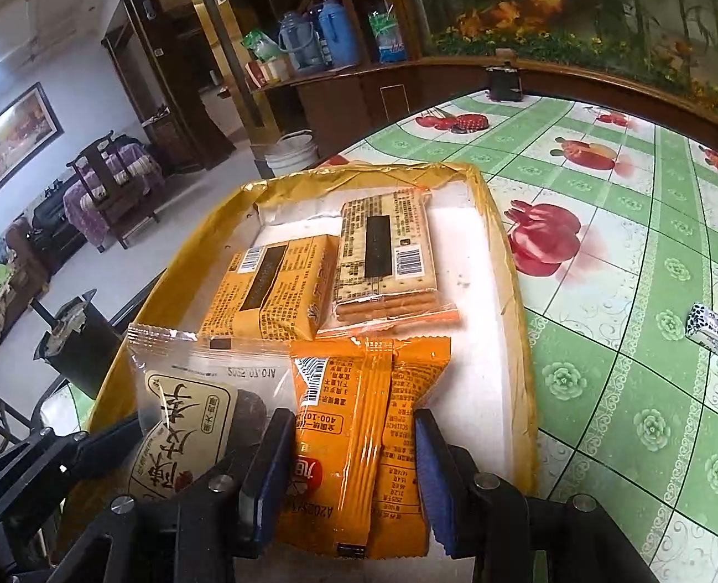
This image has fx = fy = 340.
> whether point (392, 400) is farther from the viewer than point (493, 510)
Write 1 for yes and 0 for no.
1
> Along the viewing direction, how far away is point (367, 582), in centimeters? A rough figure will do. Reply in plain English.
9 centimeters or so.
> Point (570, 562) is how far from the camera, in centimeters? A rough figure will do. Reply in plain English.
Approximately 4 centimeters.
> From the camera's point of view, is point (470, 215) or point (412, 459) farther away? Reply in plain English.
Point (470, 215) is the farther one.
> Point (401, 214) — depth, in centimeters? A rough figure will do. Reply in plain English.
Around 21 centimeters.
